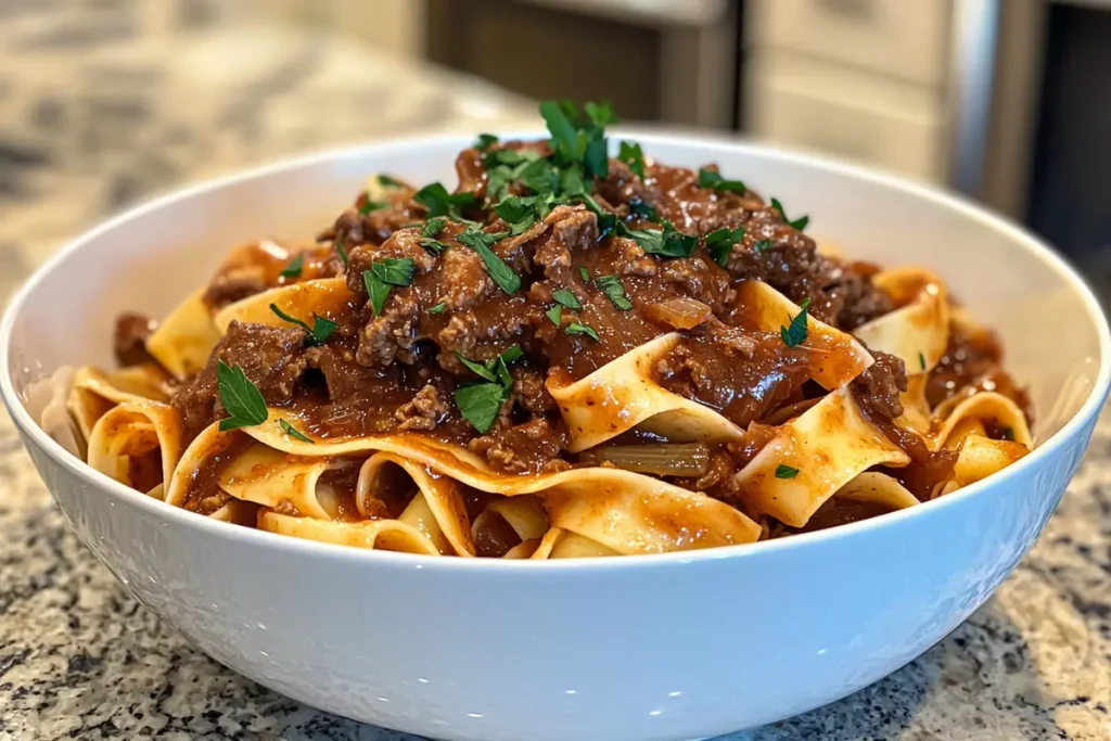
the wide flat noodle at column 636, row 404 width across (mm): 18
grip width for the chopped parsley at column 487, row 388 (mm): 14
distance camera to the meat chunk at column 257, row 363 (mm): 374
